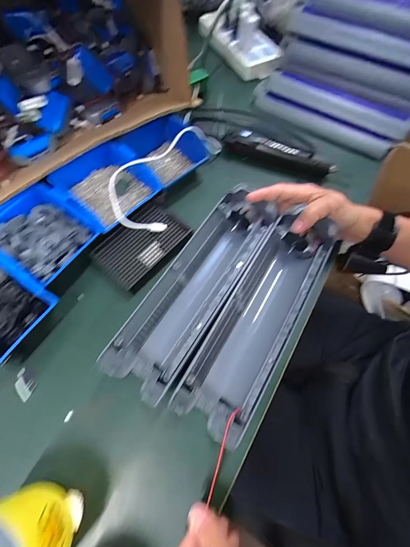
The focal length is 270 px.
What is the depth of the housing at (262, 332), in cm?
35.7
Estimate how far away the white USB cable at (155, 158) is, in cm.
44.2
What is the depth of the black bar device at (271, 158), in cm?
48.7
